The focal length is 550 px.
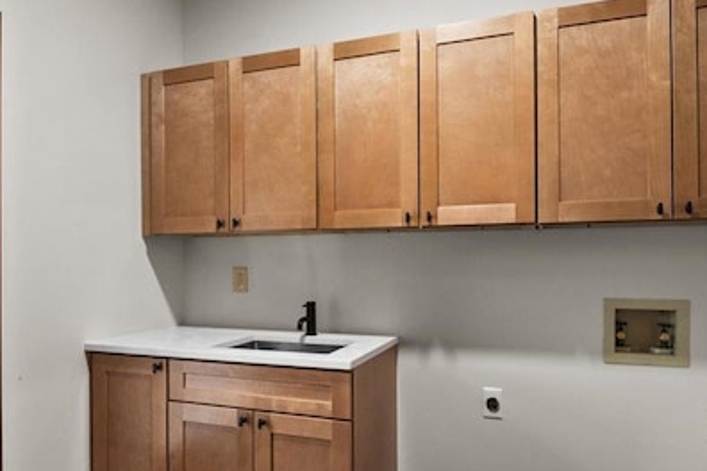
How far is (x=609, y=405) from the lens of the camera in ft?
6.94

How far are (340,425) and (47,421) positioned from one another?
1.13 m

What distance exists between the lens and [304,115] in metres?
2.21

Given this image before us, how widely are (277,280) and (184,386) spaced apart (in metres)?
0.73

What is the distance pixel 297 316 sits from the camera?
2555mm

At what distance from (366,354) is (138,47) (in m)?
1.76

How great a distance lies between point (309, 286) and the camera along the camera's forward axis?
254 centimetres

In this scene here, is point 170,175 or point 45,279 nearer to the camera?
point 45,279

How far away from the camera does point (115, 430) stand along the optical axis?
212 centimetres

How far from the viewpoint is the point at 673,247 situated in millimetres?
2085

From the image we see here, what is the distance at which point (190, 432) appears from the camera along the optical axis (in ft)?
6.59

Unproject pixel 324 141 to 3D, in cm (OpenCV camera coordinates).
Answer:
(-12, -36, 219)

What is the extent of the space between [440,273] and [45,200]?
5.23 ft

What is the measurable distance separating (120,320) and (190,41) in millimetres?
1465

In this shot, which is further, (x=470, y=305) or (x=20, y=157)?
(x=470, y=305)

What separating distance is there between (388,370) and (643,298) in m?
1.02

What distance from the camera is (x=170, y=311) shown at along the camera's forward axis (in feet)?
8.77

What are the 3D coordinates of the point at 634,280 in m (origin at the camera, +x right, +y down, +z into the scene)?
(1.07, 0.18, 2.12)

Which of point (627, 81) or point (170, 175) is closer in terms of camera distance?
point (627, 81)

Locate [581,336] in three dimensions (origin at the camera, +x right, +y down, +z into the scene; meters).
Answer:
(0.90, 0.40, 2.17)

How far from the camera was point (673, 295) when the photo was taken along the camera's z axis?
2.08 meters
